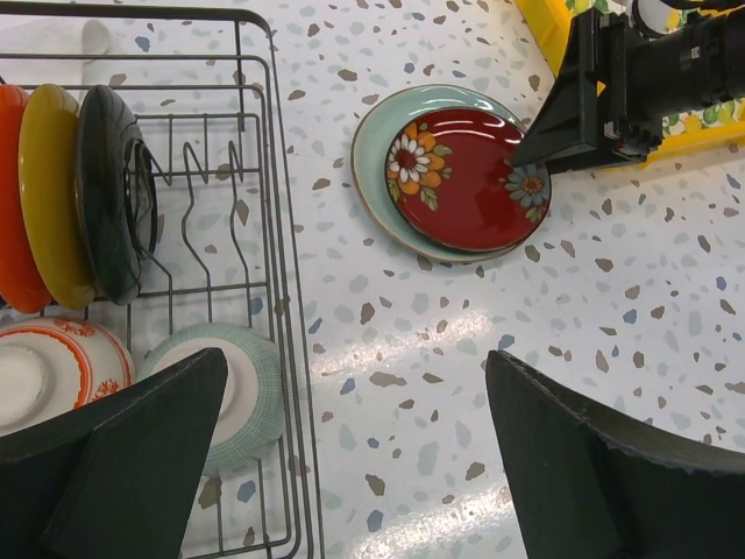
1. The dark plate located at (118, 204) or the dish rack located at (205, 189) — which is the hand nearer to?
dark plate
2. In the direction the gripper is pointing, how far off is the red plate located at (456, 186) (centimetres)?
27.9
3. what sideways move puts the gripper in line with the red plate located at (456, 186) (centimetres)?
8.4 to the right
